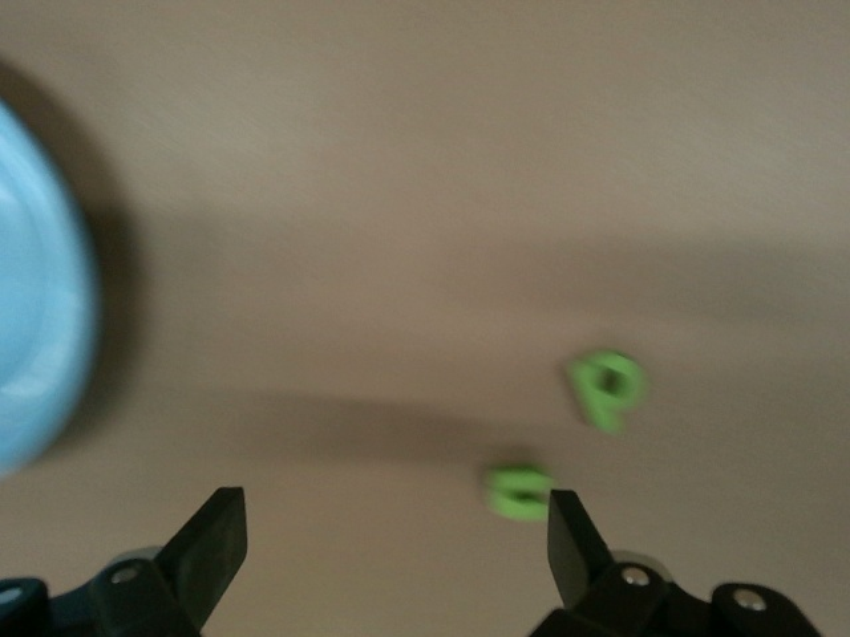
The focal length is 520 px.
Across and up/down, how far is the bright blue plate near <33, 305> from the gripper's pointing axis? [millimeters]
164 millimeters left, 65 millimeters up

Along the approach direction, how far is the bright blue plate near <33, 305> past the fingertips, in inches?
About 2.6 inches

